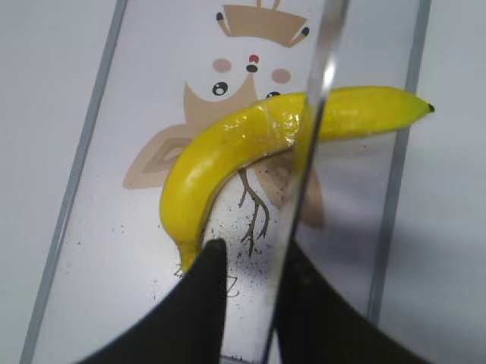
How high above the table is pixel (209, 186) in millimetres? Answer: Its height is 33 mm.
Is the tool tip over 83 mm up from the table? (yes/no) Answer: Yes
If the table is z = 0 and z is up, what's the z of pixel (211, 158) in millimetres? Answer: It's 36 mm up.
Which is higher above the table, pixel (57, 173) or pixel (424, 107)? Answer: Pixel (424, 107) is higher.
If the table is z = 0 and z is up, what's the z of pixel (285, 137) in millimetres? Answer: Its height is 35 mm.
